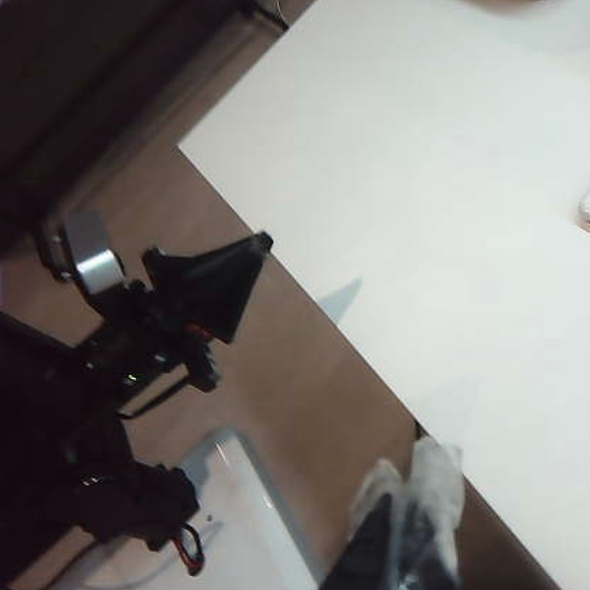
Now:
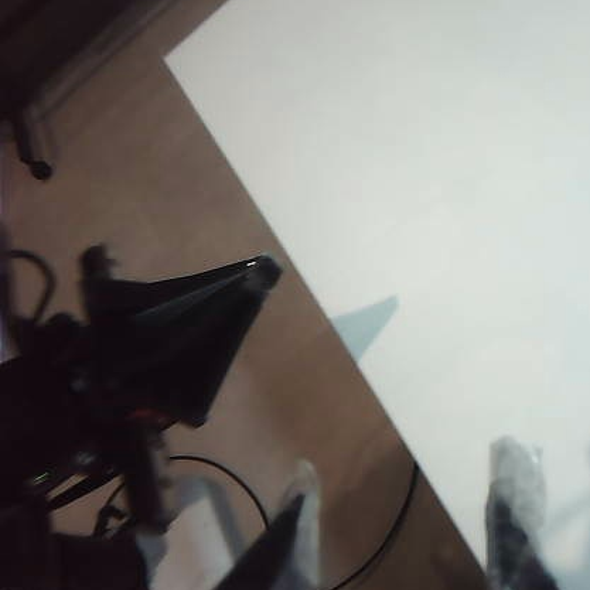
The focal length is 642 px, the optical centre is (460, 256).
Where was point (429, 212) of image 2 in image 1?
[380, 219]
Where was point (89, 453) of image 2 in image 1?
[164, 354]
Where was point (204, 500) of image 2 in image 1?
[236, 441]
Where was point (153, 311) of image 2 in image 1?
[198, 271]
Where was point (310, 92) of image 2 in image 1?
[291, 152]
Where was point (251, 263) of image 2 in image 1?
[255, 238]
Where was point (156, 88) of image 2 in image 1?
[162, 189]
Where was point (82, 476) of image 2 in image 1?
[158, 382]
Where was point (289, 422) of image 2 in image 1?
[303, 464]
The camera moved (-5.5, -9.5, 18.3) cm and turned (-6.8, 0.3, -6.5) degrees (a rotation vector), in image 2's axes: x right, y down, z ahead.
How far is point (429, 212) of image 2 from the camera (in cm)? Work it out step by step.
Same point in image 1: (380, 219)
Lens distortion: small
Corrected for the turn = (380, 219) rotated by (6.8, -0.3, 6.5) degrees = (385, 133)
Parallax in y = 133 - 212 = -79 px
Pixels from centre = 133 - 256 = -123 px
Depth = (focal length · move down - pixels from centre · move ahead) / parallax = (642 · (-9.5) - (-123) · 18.3) / (-79) = (-6099 - (-2250.9)) / (-79) = -3848.1 / (-79) = 48.7 cm
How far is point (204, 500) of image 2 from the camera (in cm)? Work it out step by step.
Same point in image 1: (236, 441)
Lens distortion: small
Corrected for the turn = (236, 441) rotated by (6.8, -0.3, 6.5) degrees = (223, 335)
Parallax in y = 335 - 500 = -165 px
Pixels from centre = 335 - 256 = 79 px
Depth = (focal length · move down - pixels from centre · move ahead) / parallax = (642 · (-9.5) - 79 · 18.3) / (-165) = (-6099 - 1445.7) / (-165) = -7544.7 / (-165) = 45.7 cm
